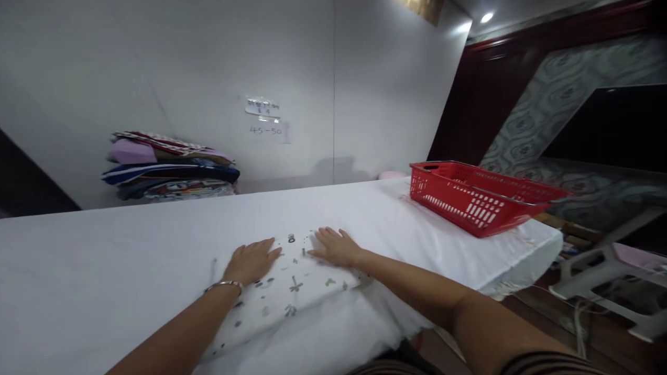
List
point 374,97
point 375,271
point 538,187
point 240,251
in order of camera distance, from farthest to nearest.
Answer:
point 374,97, point 538,187, point 240,251, point 375,271

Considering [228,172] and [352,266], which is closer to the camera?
[352,266]

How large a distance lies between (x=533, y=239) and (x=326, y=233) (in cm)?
77.8

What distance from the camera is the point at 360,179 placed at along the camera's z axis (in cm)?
184.8

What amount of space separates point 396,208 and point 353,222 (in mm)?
249

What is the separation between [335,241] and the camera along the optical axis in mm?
440

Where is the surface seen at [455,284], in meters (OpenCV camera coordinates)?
(0.205, 0.218, 0.249)

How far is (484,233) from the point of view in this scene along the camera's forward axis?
1.667 feet

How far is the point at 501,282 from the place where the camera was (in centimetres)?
73.8

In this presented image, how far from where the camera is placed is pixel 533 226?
60.0cm

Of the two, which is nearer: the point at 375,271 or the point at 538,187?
the point at 375,271

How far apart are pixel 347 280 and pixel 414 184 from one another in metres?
0.635

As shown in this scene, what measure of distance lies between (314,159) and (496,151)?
2204 mm

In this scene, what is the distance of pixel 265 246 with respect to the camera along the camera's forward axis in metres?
0.467

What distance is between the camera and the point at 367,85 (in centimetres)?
133.2

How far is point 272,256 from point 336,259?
0.171 m

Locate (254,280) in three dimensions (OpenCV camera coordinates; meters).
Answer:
(-0.171, 0.272, 0.384)

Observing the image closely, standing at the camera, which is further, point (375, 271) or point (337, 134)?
point (337, 134)

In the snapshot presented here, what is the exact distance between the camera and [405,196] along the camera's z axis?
2.786 feet

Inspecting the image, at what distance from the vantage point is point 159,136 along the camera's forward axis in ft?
3.023

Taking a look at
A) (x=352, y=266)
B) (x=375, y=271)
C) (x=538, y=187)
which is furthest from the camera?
(x=538, y=187)

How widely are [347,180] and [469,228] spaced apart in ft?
4.471

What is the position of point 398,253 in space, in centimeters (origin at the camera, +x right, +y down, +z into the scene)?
(19.5, 26.1, 46.1)
